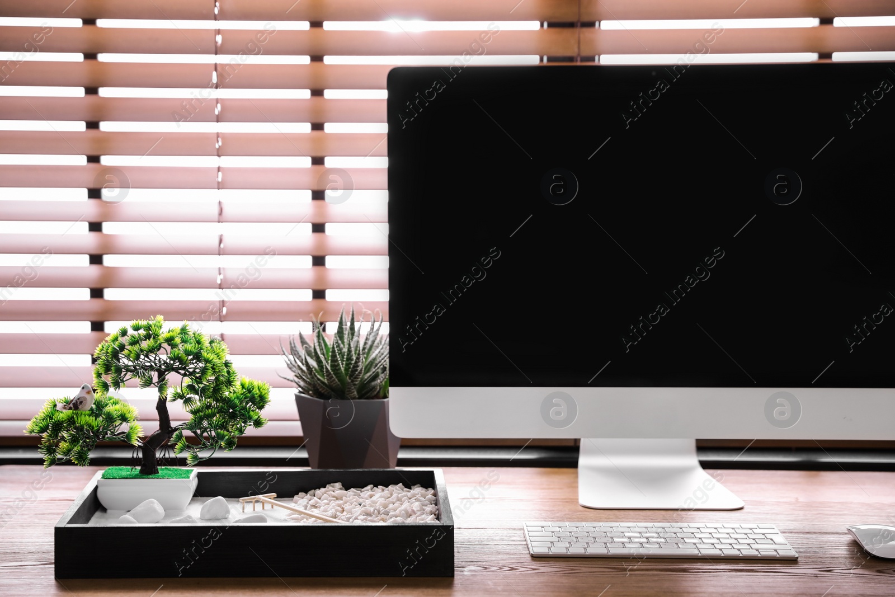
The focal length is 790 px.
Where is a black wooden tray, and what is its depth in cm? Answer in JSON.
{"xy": [262, 538], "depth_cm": 75.5}
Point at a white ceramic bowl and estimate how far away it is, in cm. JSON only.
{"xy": [146, 492], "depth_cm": 87.1}
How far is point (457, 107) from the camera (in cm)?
88.0
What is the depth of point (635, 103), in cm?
87.2
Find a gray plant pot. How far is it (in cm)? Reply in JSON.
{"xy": [347, 432], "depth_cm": 101.4}
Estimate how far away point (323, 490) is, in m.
0.897
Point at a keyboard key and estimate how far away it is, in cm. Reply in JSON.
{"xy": [651, 552], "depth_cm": 79.3}
